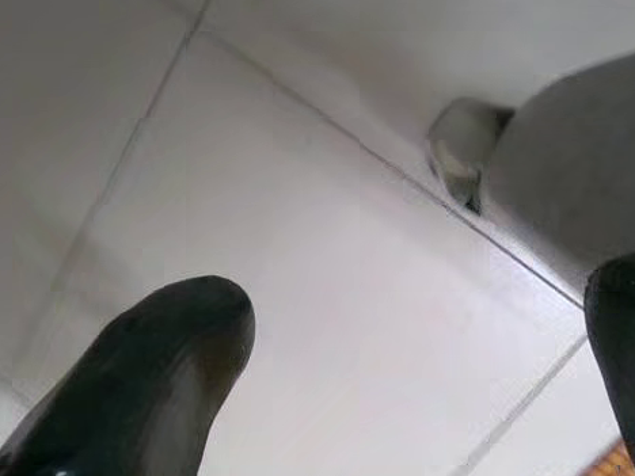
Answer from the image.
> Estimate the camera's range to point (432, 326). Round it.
59 cm.
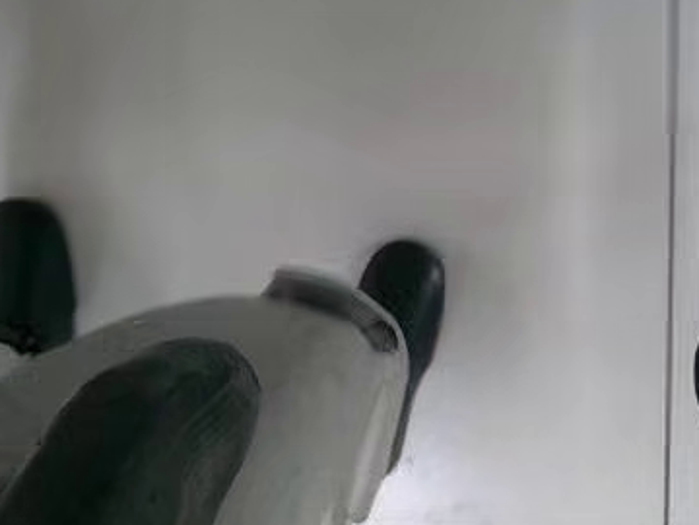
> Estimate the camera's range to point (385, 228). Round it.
60 cm.
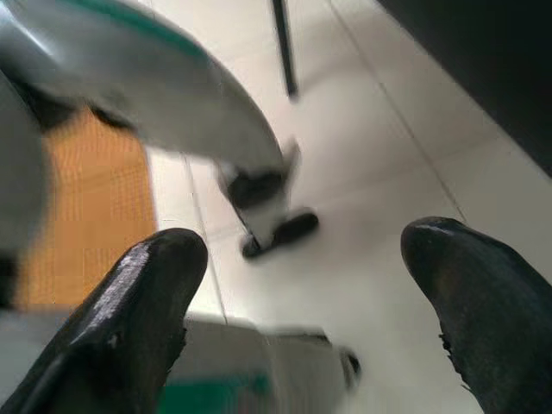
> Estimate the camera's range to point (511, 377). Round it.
6 cm.
